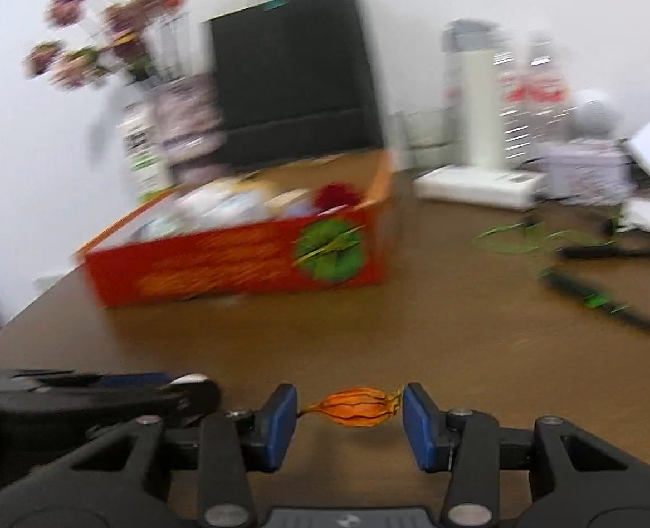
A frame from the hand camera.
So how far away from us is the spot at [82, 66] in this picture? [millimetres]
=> 557
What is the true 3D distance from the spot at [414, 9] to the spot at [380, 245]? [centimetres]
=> 47.0
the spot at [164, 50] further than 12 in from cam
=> yes
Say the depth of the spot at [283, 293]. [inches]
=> 14.1
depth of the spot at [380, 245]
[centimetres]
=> 33.0
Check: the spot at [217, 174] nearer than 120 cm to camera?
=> yes
